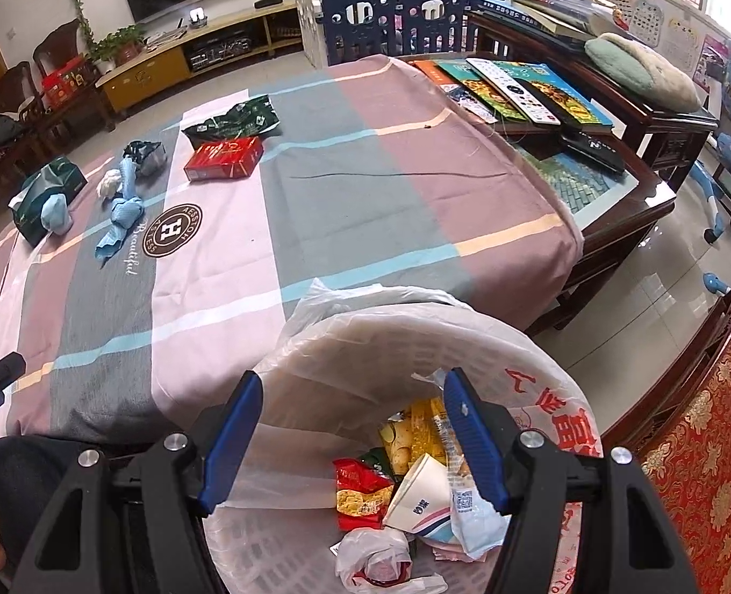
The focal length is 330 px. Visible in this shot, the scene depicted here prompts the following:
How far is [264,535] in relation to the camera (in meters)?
0.200

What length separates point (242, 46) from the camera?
1.645 m

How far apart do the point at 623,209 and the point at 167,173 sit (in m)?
0.609

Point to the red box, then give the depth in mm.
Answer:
(224,157), 345 mm

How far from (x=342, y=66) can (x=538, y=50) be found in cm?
40.8

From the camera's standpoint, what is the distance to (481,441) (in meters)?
0.081

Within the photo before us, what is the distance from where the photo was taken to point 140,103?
1680 mm

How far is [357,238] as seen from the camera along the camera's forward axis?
0.960 ft

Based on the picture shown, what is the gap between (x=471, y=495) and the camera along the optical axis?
0.223 m

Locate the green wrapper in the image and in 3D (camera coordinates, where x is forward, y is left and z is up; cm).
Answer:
(235, 121), at (38.4, 17.9, 24.1)

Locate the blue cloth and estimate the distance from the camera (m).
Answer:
(122, 221), 0.310 m

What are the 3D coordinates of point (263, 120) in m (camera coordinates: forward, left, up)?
(0.379, 0.135, 0.234)

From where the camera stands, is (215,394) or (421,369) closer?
(215,394)

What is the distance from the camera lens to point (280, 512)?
8.80 inches

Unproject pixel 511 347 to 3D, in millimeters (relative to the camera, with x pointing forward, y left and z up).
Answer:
(218, -104, -36)

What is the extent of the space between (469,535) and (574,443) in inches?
4.41

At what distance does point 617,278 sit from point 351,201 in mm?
902

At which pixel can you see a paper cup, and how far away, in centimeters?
(417,495), 24.2 centimeters

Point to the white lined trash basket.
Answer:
[307,576]

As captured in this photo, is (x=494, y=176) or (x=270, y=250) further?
(x=494, y=176)

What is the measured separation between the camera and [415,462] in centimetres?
27.4
